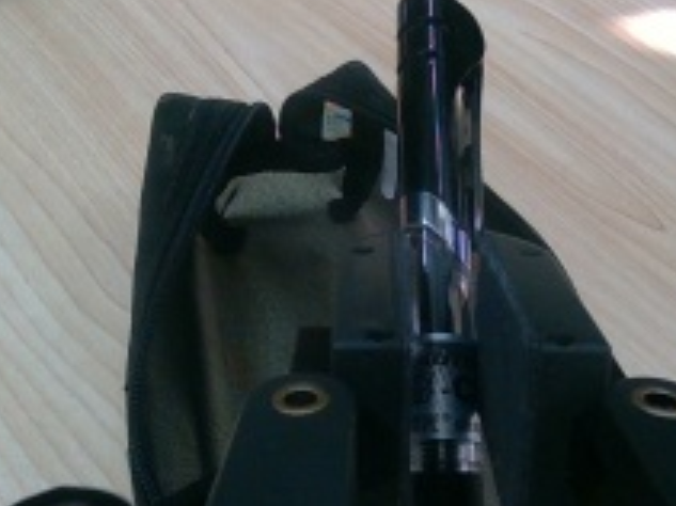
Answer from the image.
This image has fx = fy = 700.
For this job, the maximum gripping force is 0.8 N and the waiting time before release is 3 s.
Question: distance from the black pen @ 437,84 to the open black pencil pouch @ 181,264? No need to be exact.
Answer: It comes to 65 mm.

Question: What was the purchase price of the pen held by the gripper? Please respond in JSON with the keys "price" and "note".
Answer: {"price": null, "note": "The price cannot be determined from the photo."}

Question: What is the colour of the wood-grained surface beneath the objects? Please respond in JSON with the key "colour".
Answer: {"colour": "light beige"}

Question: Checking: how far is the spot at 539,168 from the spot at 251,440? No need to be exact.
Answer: Somewhere around 221 mm.

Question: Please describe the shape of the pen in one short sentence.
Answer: The pen is long, slender and roughly cylindrical.

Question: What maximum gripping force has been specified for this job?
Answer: 0.8 N

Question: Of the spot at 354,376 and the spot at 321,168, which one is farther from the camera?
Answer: Looks like the spot at 321,168.

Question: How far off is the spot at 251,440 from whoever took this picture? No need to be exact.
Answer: Maybe 67 mm.

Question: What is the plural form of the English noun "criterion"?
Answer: Criteria

